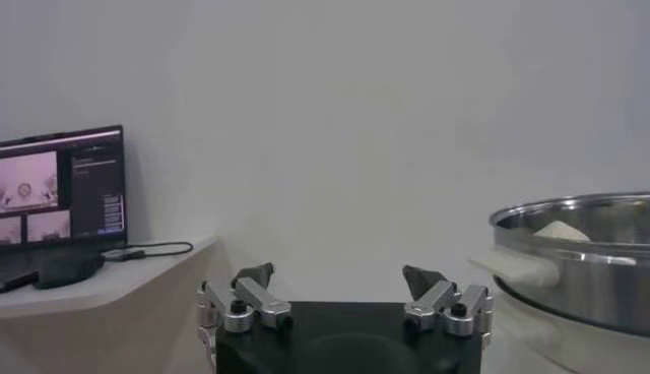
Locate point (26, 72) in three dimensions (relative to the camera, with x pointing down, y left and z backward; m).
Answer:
(-0.257, 0.666, -0.736)

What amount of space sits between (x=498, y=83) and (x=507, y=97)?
0.103 feet

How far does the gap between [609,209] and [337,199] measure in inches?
17.15

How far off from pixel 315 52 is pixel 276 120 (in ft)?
0.520

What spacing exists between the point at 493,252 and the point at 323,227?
1.257ft

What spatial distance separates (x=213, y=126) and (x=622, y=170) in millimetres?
820

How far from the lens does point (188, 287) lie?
0.728 meters

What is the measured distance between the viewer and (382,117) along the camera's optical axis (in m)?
0.674

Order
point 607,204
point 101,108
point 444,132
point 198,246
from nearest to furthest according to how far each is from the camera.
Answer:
point 607,204 < point 198,246 < point 444,132 < point 101,108

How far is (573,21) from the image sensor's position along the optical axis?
2.079 feet

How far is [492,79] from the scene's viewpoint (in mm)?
653

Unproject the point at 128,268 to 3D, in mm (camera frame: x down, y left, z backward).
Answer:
(118, 291, -487)

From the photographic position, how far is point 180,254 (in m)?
0.536

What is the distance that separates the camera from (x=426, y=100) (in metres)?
0.666

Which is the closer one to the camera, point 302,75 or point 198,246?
point 198,246

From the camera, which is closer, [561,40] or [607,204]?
[607,204]

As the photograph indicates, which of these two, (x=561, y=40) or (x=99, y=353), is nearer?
(x=561, y=40)

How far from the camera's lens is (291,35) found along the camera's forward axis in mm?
682

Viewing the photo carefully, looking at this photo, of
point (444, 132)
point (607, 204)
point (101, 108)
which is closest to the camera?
point (607, 204)

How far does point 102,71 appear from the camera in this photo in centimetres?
72.0

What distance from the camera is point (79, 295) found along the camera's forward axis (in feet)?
1.260

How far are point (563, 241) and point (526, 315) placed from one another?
89 millimetres

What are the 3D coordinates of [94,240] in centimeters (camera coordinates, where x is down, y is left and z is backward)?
(10.5, 46.9, -67.0)
